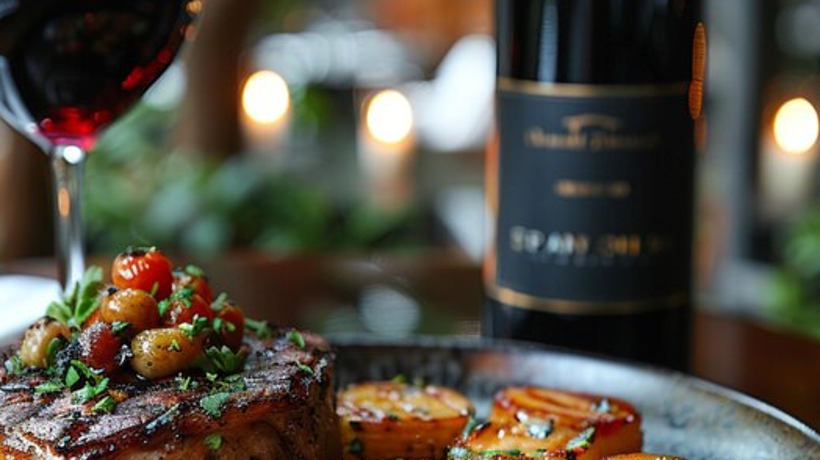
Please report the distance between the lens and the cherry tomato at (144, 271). That's 0.524 metres.
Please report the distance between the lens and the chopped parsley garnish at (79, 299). That's 0.530 metres.
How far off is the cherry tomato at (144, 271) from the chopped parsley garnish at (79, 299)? They're about 0.020 metres apart.
